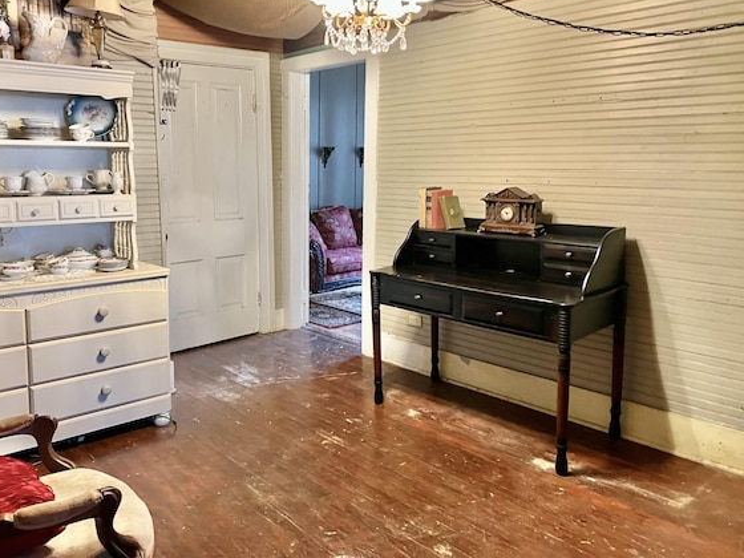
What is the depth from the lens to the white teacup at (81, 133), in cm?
318.9
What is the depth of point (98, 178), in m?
3.264
